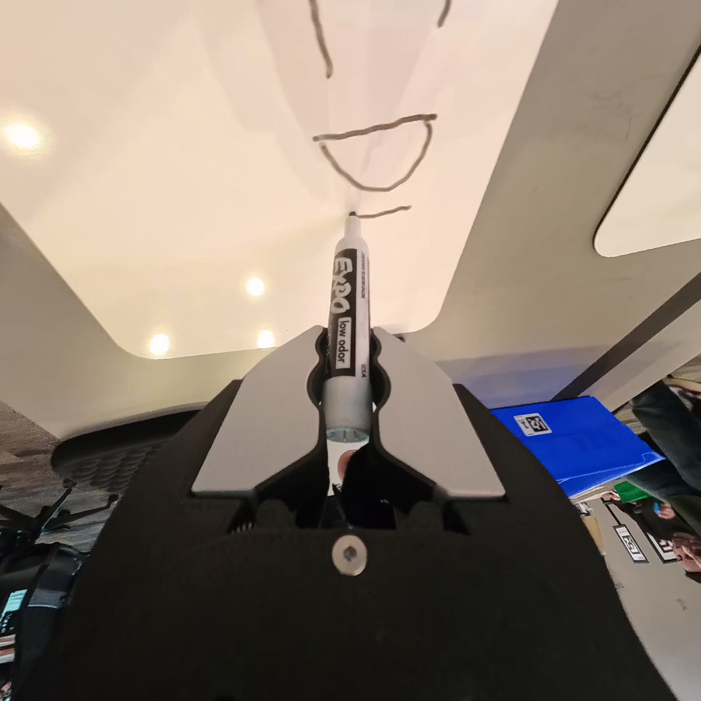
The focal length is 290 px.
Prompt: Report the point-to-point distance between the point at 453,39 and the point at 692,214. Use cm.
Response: about 22 cm

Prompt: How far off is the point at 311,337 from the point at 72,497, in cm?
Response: about 281 cm

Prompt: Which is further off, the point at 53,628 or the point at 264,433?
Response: the point at 53,628

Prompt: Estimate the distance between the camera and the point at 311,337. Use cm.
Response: about 12 cm

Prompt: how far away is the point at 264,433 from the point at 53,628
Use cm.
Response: about 280 cm

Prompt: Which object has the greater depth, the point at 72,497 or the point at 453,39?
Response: the point at 72,497

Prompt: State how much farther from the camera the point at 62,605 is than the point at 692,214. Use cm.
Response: about 157 cm

